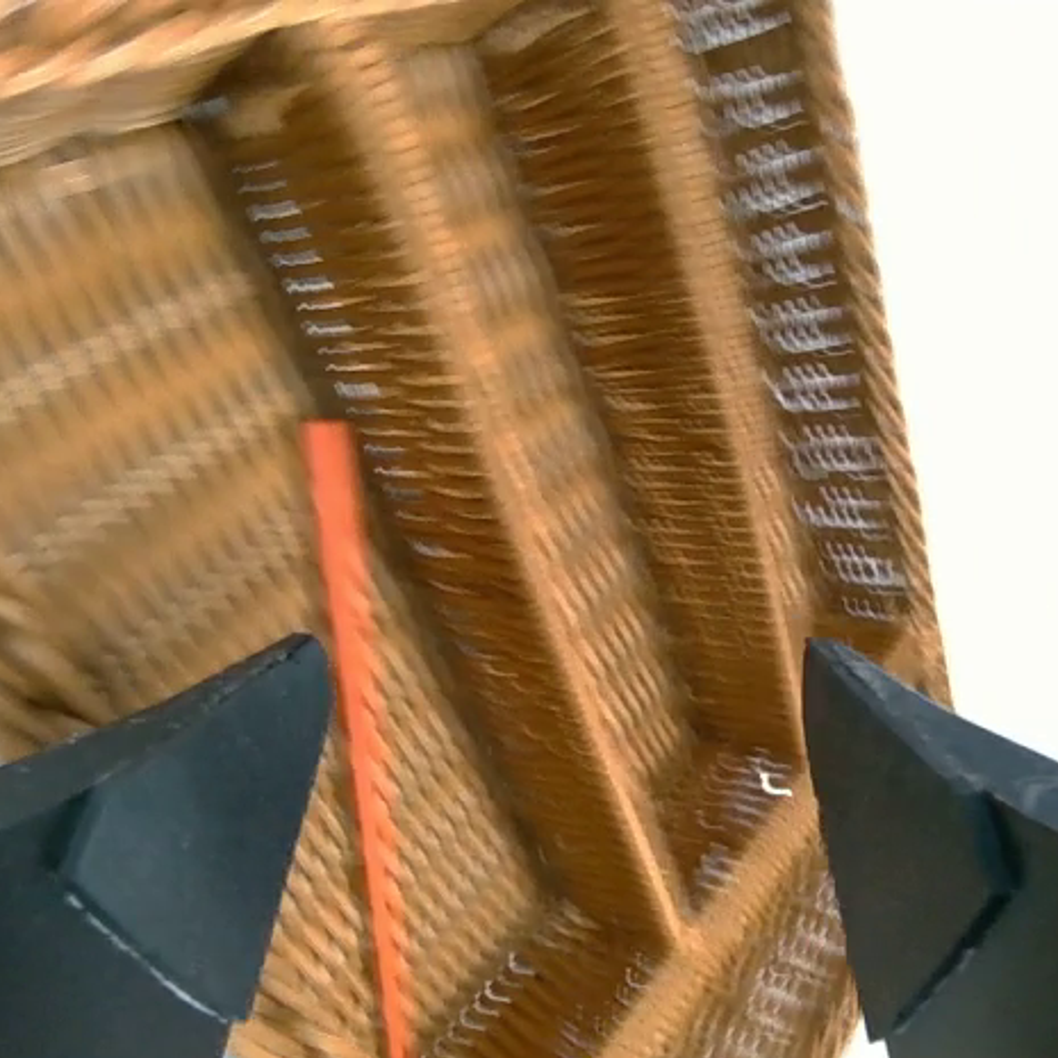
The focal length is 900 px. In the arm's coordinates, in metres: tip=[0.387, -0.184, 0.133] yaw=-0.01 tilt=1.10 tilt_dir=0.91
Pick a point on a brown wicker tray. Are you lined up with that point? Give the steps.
Brown wicker tray: pixel (542, 240)
Going straight down, the gripper lands at: (249, 598)
Error right in the image ~ 0.086 m
Error up in the image ~ 0.098 m
Image right, in the arm's axes = (cos(yaw), sin(yaw)) = (cos(-0.01), sin(-0.01)) = (1.000, -0.010)
Image up, in the arm's axes = (-sin(yaw), cos(yaw)) = (0.010, 1.000)
Move = error right * image right + error up * image up = 0.086 * (1.000, -0.010) + 0.098 * (0.010, 1.000) = (0.087, 0.097) m
Goal = tip + move = (0.387, -0.184) + (0.087, 0.097) = (0.474, -0.087) m
Distance to move = sqrt(0.087**2 + 0.097**2) = 0.130 m
Lined up (within 0.02 m)? 0.130 >= 0.02, so no
